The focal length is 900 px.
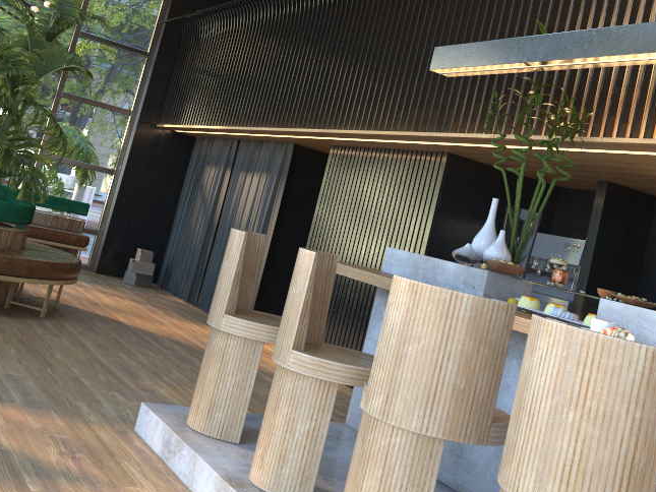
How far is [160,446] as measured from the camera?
4555 mm

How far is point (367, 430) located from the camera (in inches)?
127

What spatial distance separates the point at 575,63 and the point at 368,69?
10.6 ft

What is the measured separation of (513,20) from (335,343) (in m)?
3.41

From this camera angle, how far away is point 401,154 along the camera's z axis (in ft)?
25.2

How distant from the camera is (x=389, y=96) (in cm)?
706

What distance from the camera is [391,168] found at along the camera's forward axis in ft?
25.5

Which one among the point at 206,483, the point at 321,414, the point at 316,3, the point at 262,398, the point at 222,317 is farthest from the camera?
the point at 316,3

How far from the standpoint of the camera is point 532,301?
424cm

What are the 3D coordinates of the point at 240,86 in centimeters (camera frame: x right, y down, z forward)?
(-97, -176, 1000)

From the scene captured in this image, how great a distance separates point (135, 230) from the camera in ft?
40.4

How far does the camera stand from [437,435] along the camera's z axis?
10.0 ft

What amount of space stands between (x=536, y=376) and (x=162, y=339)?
5.90 m

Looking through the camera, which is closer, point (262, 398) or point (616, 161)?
point (616, 161)

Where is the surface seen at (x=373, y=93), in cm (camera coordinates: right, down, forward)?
(37, -125, 734)

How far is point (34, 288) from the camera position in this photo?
9.45m

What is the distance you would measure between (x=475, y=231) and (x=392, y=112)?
1196 millimetres

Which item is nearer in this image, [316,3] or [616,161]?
[616,161]

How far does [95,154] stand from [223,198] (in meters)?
2.27

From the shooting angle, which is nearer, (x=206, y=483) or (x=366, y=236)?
(x=206, y=483)

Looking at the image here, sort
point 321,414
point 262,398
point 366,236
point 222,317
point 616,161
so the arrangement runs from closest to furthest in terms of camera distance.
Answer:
1. point 321,414
2. point 222,317
3. point 616,161
4. point 262,398
5. point 366,236

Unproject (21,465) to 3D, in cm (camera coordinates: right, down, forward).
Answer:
(-124, 88, 402)

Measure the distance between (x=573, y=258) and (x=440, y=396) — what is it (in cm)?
387
